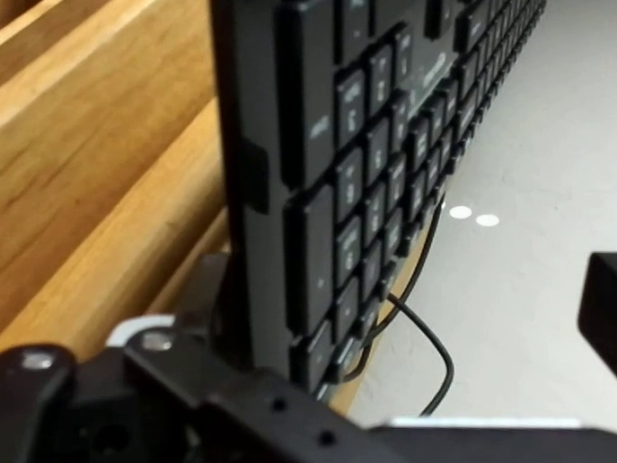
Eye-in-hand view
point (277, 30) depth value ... 11.7 cm.
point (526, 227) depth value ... 51.8 cm.
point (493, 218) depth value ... 52.5 cm.
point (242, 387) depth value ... 9.4 cm.
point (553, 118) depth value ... 60.3 cm.
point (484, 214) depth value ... 52.8 cm.
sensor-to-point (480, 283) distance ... 48.3 cm.
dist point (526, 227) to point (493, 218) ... 2.5 cm.
